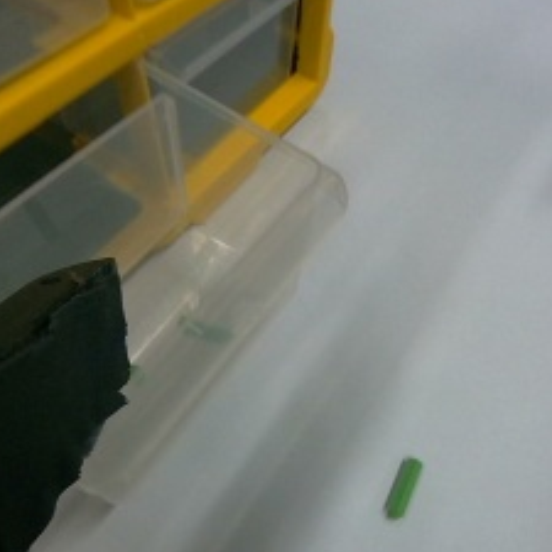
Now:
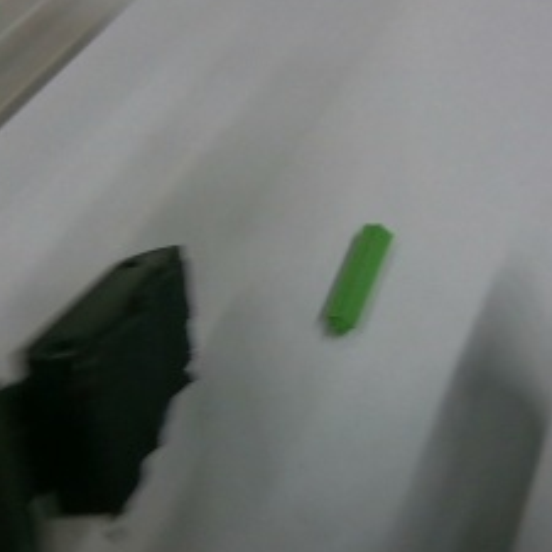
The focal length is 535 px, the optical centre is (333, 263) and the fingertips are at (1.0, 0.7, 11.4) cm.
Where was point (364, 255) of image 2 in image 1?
[408, 476]
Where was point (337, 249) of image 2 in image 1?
[392, 468]
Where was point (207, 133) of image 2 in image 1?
[326, 393]
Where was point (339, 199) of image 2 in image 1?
[392, 435]
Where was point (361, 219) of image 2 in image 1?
[405, 452]
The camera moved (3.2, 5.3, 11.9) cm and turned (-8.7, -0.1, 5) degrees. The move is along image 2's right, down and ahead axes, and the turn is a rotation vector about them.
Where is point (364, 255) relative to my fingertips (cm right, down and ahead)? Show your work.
Match in image 1: (408, 476)
Lens distortion: small
With the camera's turn undone = (408, 476) rotated by (8.7, 0.1, -5) degrees = (420, 380)
Shift in y = 380 - 255 = 125 px
Pixels from centre = 380 - 263 = 117 px
Depth = (focal length * move down - pixels from centre * move ahead) / shift = (535 * 5.3 - 117 * 11.9) / 125 = (2835.5 - 1392.3) / 125 = 1443.2 / 125 = 11.5 cm
Right of the camera = (x - centre x) * depth / focal length = (364 - 333) * 11.5 / 535 = 0.7 cm
Down from the camera = (y - centre y) * depth / focal length = (255 - 263) * 11.5 / 535 = -0.2 cm
Offset = (right, down, depth) - fingertips = (0.7, -0.2, 11.5) - (1.0, 0.7, 11.4) = (-0.3, -0.9, 0.1) cm
If I closed now, would that point be between the fingertips? maybe
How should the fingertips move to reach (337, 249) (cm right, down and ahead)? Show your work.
Match in image 1: (392, 468)
Lens distortion: small
With the camera's turn undone = (392, 468) rotated by (8.7, 0.1, -5) degrees = (404, 374)
Shift in y = 374 - 249 = 125 px
Pixels from centre = 374 - 263 = 111 px
Depth = (focal length * move down - pixels from centre * move ahead) / shift = (535 * 5.3 - 111 * 11.9) / 125 = (2835.5 - 1320.9) / 125 = 1514.6 / 125 = 12.1 cm
Right of the camera = (x - centre x) * depth / focal length = (337 - 333) * 12.1 / 535 = 0.1 cm
Down from the camera = (y - centre y) * depth / focal length = (249 - 263) * 12.1 / 535 = -0.3 cm
Offset = (right, down, depth) - fingertips = (0.1, -0.3, 12.1) - (1.0, 0.7, 11.4) = (-0.9, -1.0, 0.7) cm
If I closed now, would that point be between the fingertips? maybe
